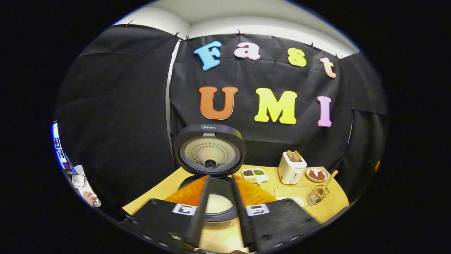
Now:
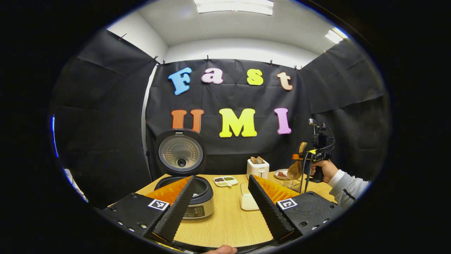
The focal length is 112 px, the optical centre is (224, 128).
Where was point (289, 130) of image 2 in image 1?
[329, 123]
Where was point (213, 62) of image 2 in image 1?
[247, 36]
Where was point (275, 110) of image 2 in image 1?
[318, 97]
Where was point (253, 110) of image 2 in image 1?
[294, 94]
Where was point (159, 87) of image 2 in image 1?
[184, 63]
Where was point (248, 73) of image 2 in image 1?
[289, 51]
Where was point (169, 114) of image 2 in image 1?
[197, 91]
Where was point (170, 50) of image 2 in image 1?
[193, 27]
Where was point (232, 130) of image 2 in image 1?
[269, 114]
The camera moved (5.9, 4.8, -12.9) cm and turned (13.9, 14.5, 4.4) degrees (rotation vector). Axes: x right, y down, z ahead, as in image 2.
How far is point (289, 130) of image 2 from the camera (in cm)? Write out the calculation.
In image 1: (329, 123)
Lens distortion: too large to triangulate
Estimated depth ≈ 89.7 cm
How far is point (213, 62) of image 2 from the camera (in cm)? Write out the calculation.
In image 1: (247, 36)
Lens distortion: too large to triangulate
Estimated depth ≈ 100.2 cm
